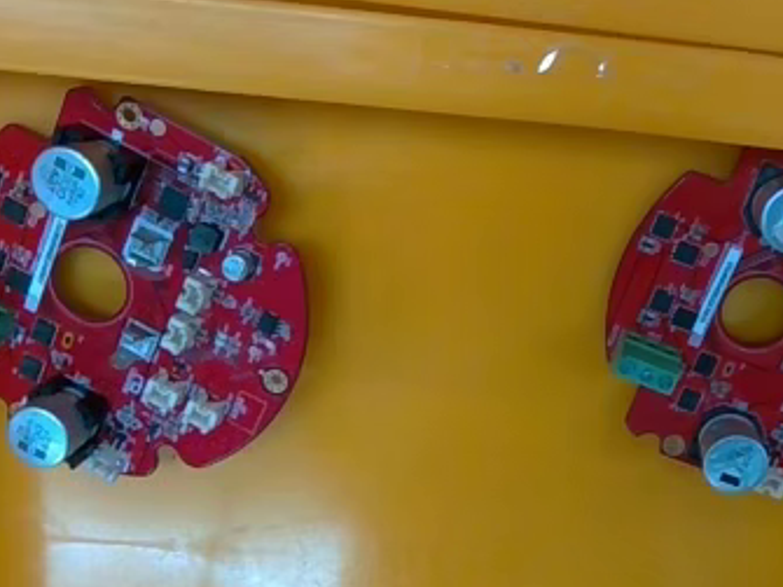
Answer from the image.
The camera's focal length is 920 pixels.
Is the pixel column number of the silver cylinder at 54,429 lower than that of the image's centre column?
yes
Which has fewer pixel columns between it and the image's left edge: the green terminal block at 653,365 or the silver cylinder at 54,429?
the silver cylinder
